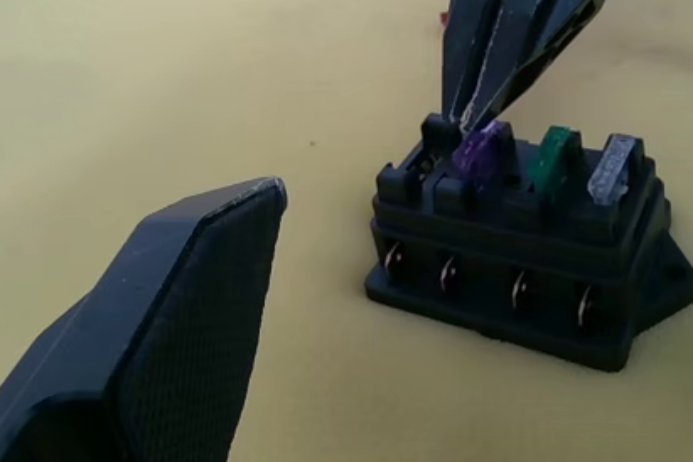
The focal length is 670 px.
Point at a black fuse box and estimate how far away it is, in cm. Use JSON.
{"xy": [511, 257], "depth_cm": 14.6}
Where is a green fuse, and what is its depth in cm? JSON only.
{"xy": [560, 147], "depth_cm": 14.5}
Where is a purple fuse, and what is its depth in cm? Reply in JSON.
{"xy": [478, 155], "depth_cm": 15.0}
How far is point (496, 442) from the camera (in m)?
0.132
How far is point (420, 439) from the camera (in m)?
0.134
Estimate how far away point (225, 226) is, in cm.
8.0
